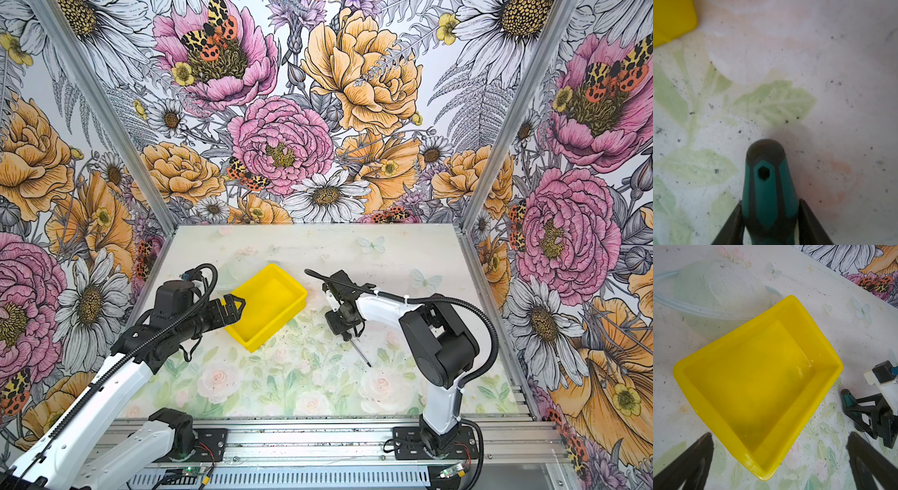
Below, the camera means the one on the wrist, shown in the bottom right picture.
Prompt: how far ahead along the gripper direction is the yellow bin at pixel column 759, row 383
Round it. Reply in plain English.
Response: Roughly 17 cm.

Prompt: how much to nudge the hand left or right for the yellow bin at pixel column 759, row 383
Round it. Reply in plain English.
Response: 4 cm left, more or less.

